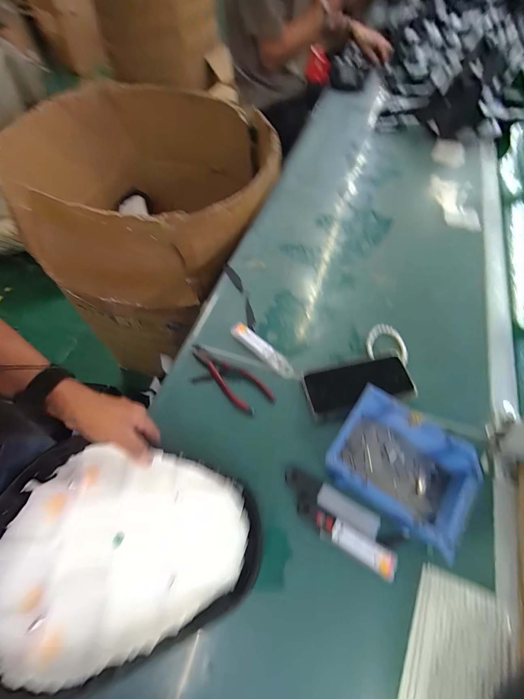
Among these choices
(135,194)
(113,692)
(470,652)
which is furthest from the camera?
(135,194)

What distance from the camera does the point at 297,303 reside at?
22.43 inches

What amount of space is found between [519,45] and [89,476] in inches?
73.30

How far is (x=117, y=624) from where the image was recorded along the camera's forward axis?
0.272 meters

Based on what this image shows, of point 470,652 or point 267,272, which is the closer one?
point 470,652

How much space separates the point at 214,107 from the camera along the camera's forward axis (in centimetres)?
88.4

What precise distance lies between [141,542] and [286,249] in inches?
22.27

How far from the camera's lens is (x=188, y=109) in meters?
0.928

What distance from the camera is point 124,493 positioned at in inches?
13.75

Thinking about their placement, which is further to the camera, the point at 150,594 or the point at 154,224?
the point at 154,224

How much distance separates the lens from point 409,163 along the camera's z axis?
0.788 m

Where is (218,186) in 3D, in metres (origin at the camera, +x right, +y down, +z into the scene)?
(-0.161, -0.602, 1.111)

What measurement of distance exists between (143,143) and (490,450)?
1.299 meters

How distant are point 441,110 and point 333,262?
1.988 feet

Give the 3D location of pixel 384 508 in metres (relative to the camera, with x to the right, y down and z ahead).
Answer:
(0.153, 0.198, 0.374)

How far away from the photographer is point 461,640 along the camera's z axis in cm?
34.3

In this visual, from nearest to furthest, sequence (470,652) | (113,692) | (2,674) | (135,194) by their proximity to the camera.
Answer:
(2,674) → (470,652) → (113,692) → (135,194)

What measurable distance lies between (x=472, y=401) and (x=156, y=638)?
1.653 feet

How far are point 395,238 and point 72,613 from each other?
772mm

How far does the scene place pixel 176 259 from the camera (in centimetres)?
68.7

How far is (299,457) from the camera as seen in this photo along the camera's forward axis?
0.441m

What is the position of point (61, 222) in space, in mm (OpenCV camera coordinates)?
(-447, -284, 670)

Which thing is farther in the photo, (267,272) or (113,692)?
(267,272)
